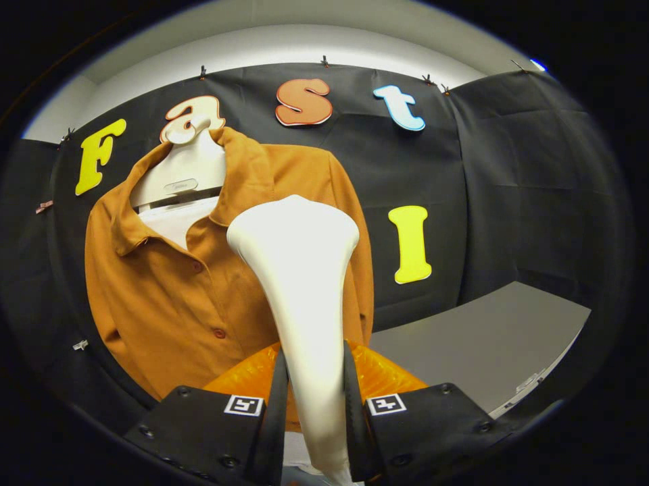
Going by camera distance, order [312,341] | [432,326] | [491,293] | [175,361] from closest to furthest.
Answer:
1. [312,341]
2. [175,361]
3. [432,326]
4. [491,293]

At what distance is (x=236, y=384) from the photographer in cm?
7.8

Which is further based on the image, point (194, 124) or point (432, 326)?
point (432, 326)

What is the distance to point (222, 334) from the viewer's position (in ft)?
0.73

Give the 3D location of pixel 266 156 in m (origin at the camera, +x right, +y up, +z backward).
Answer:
(-0.069, 0.120, -0.243)

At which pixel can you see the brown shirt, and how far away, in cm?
(170, 298), 21.0 cm

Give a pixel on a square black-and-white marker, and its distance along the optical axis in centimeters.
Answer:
[244,405], 5.6 centimeters

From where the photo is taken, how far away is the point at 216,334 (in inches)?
8.71

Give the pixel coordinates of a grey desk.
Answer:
(488, 337)

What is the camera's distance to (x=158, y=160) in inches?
8.75

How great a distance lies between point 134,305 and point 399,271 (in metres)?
0.83

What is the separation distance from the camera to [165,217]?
210 mm

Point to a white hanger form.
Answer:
(184,168)

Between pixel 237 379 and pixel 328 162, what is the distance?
27.7 cm

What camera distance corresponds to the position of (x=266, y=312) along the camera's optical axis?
23.6 cm

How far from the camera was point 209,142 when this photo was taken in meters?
0.24

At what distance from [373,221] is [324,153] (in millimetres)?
530

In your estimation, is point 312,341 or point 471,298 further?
point 471,298

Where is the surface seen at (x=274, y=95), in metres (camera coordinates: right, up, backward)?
(-0.173, 0.613, -0.610)

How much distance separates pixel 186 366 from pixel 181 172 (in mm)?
297

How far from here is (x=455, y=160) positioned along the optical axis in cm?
84.4
